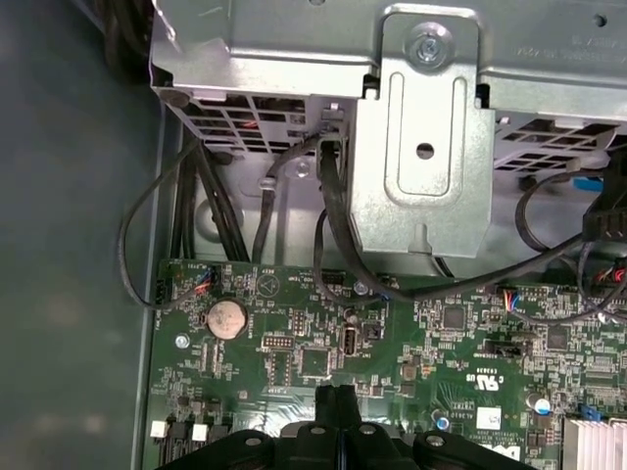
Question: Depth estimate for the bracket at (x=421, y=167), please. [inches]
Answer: 5.2 in

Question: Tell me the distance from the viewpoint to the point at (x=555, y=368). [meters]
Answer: 0.212 m

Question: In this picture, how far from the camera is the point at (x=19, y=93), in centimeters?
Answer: 11.1 cm

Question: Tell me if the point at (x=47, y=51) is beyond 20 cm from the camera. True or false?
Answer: False

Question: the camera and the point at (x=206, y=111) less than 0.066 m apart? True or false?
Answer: False

